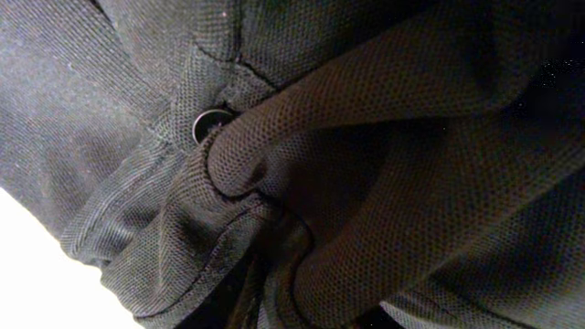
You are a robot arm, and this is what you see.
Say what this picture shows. This is a close-up of dark, textured fabric with folds, stitched seams and a small round button or snap.
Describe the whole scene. Dark grey to black woven fabric, which looks like part of a garment, fills nearly the whole view in loose folds. Stitched seams run through it, and a small round button or snap with a shiny rim sits left of the centre. A bright white area shows at the lower left, beyond the edge of the cloth.
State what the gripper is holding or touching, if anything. No gripper fingers can be made out in the picture, so it can't be told whether the gripper is touching the dark fabric.
I need to know which of the surface at [448, 72] and the small button at [212, 123] is farther from the camera. I think the small button at [212, 123].
